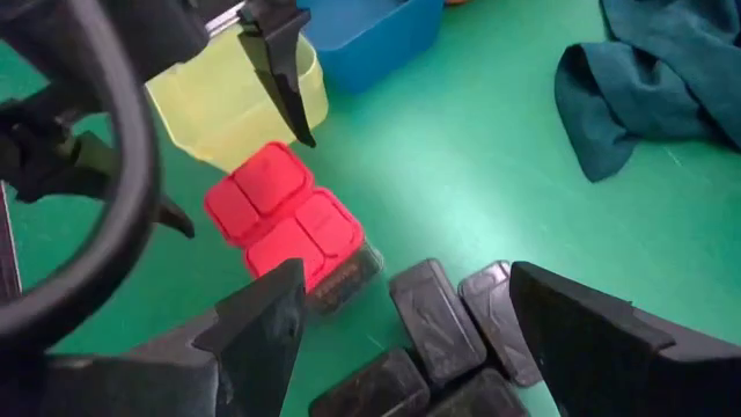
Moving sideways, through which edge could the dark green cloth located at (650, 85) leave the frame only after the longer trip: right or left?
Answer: left
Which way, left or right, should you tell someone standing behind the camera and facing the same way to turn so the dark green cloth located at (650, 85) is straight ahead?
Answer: right
